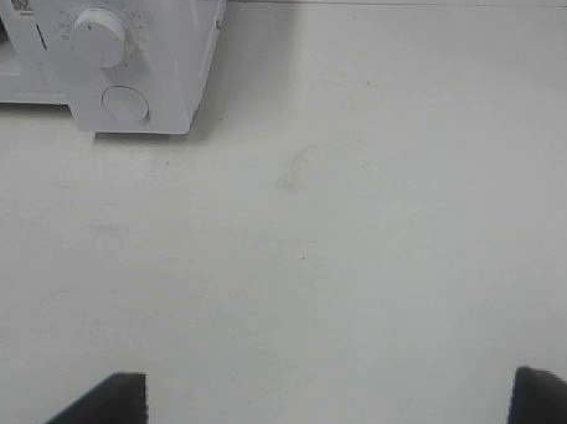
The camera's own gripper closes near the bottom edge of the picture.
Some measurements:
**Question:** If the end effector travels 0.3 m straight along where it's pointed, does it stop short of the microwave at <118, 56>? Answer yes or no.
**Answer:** yes

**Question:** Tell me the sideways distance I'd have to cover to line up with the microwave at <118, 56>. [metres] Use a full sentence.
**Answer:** The sideways correction needed to align the end effector with the microwave at <118, 56> is 0.139 m left.

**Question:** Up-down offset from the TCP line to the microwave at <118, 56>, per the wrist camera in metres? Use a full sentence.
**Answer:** In the wrist view, the vertical jog that puts the tool tip in line with the microwave at <118, 56> is 0.046 m up.

